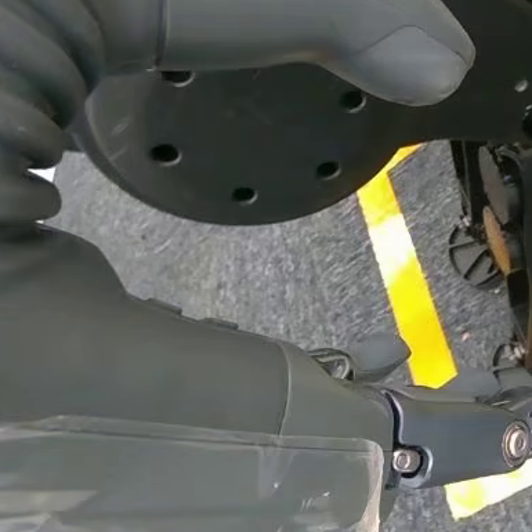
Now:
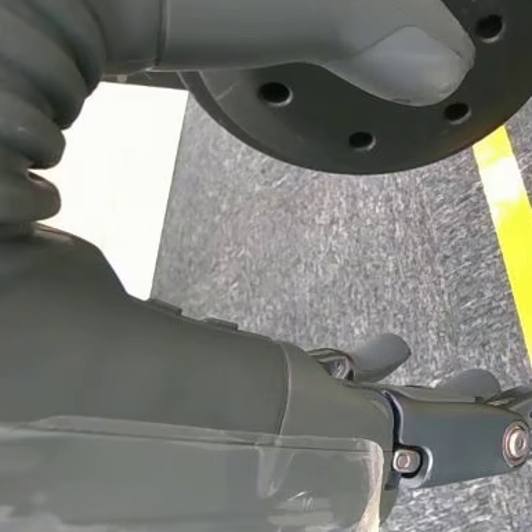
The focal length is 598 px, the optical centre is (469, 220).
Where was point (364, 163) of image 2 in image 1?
[248, 216]
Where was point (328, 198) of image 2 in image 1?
[214, 262]
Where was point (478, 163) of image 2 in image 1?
[367, 222]
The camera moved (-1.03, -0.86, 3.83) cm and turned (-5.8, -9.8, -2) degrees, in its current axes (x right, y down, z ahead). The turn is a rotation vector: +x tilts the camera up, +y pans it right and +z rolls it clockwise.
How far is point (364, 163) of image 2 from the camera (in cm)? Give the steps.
Same point in image 1: (248, 216)
Lens distortion: small
Without the rotation = (248, 216) rotated by (5.8, 9.8, 2) degrees = (359, 151)
Disparity in y = 151 − 163 = -12 px
Pixels from centre = 151 − 220 = -69 px
Depth = (focal length × move down − pixels from centre × move ahead) / disparity = (598 × (-0.86) − (-69) × 3.83) / (-12) = (-514.28 − (-264.27)) / (-12) = -250.01 / (-12) = 20.8 cm
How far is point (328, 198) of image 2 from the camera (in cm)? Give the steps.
Same point in image 1: (214, 262)
Lens distortion: small
Without the rotation = (214, 262) rotated by (5.8, 9.8, 2) degrees = (328, 194)
Disparity in y = 194 − 198 = -4 px, too small to triangulate
Depth by eye ≈ 116.0 cm
